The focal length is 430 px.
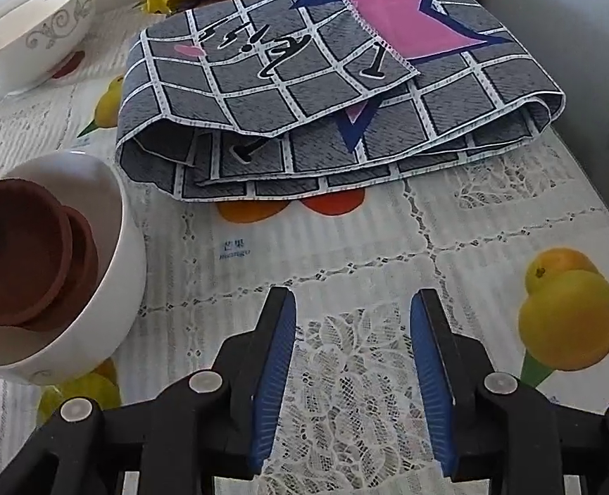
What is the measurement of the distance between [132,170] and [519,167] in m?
0.217

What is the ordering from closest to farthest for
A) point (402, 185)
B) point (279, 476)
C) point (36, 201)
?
point (279, 476), point (36, 201), point (402, 185)

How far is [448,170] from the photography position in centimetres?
23.5

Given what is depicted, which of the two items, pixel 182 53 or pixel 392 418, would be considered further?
pixel 182 53

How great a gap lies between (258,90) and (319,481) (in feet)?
0.705

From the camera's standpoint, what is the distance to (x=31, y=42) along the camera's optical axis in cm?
31.2

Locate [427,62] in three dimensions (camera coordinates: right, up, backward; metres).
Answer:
(0.075, 0.115, -0.245)

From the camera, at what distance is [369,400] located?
176 mm

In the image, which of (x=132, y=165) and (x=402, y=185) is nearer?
(x=132, y=165)

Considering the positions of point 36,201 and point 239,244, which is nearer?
point 36,201

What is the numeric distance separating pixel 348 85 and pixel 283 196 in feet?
0.258

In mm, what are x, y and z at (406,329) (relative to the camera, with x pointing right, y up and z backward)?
(45, -38, -191)

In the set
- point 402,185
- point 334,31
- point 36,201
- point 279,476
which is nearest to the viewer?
point 279,476

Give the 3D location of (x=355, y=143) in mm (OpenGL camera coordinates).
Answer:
(28, 57, -233)

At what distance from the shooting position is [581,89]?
0.349 meters

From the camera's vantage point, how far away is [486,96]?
8.12 inches

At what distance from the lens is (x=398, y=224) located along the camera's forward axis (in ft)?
0.727

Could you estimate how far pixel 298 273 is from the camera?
0.703 ft

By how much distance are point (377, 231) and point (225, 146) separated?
9.8 centimetres

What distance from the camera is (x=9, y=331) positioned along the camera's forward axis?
183 millimetres

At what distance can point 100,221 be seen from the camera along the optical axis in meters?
0.203

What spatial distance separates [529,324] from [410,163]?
4.23 inches

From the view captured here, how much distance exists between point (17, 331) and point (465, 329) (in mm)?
218
